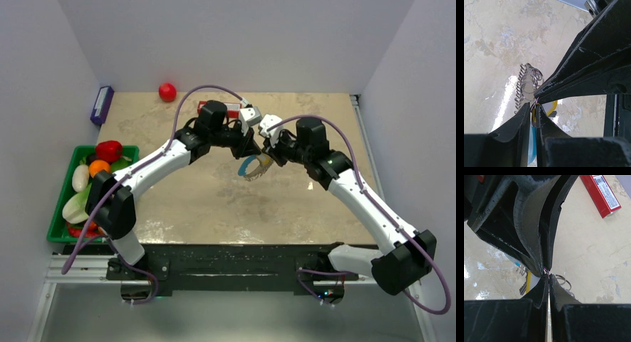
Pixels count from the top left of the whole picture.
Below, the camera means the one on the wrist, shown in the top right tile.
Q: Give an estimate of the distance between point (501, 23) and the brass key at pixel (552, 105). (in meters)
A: It comes to 0.375 meters.
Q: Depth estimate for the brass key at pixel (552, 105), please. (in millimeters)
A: The brass key at pixel (552, 105) sits about 161 millimeters away.
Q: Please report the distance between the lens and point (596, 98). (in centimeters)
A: That's 42.9 centimeters.
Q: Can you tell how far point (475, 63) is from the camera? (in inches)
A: Point (475, 63) sits about 14.7 inches away.
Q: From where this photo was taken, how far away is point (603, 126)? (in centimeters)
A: About 40.5 centimeters from the camera.
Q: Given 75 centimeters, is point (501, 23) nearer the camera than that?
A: yes
